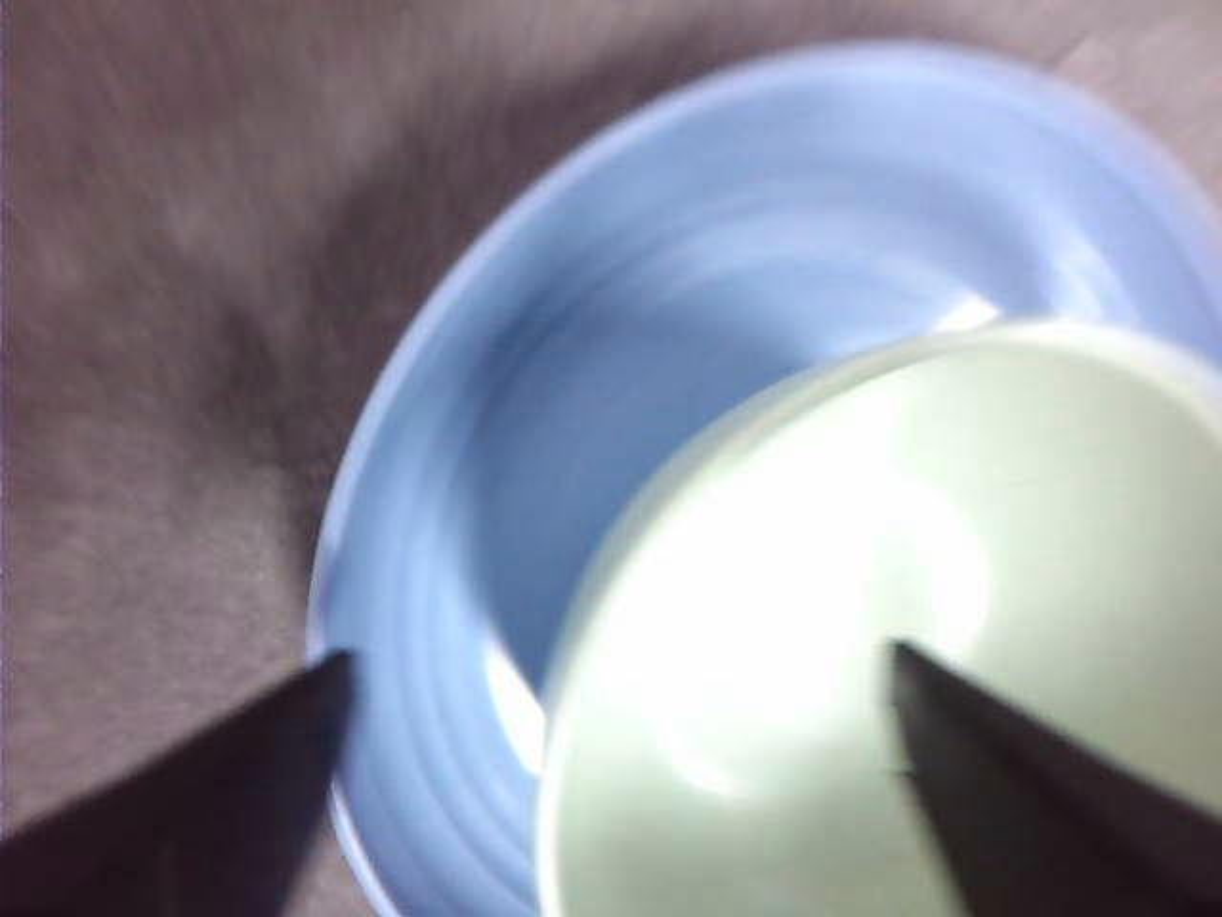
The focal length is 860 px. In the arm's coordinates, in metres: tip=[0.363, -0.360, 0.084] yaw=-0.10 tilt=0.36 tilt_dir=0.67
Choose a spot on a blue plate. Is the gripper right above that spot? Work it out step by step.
Blue plate: at (808, 209)
Spot straight below the gripper: (566, 582)
Gap right in the picture ≈ 0.047 m
Gap up in the picture ≈ 0.071 m
Picture right, in the arm's axes = (cos(yaw), sin(yaw)) = (cos(-0.10), sin(-0.10)) = (0.995, -0.100)
Picture up, in the arm's axes = (-sin(yaw), cos(yaw)) = (0.100, 0.995)
Move = gap right · picture right + gap up · picture up = 0.047 · (0.995, -0.100) + 0.071 · (0.100, 0.995) = (0.054, 0.066) m
Goal = tip + move = (0.363, -0.360) + (0.054, 0.066) = (0.417, -0.294) m
Distance to move = √(0.054² + 0.066²) = 0.085 m
Lined up (within 0.02 m)? 0.085 ≥ 0.02, so no
